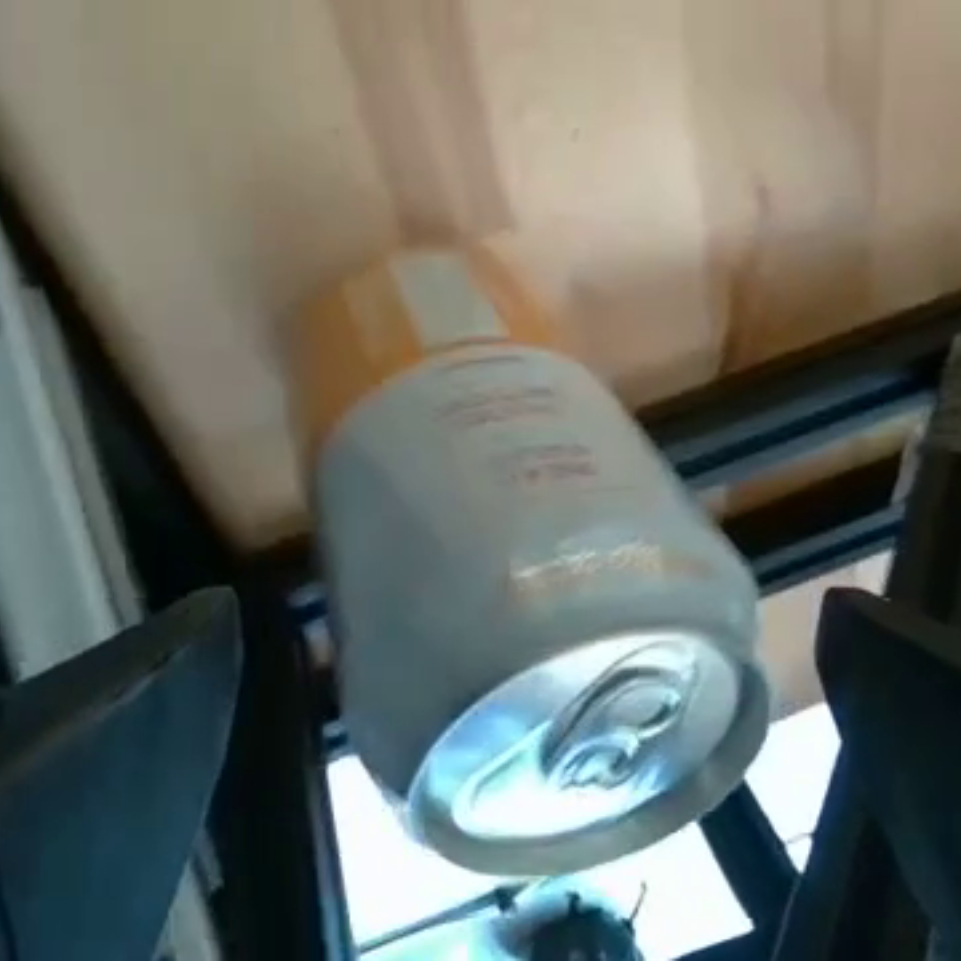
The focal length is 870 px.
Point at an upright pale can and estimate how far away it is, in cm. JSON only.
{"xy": [532, 588], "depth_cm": 13.0}
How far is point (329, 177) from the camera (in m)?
0.189
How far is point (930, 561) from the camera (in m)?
0.186
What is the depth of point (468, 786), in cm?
13.9
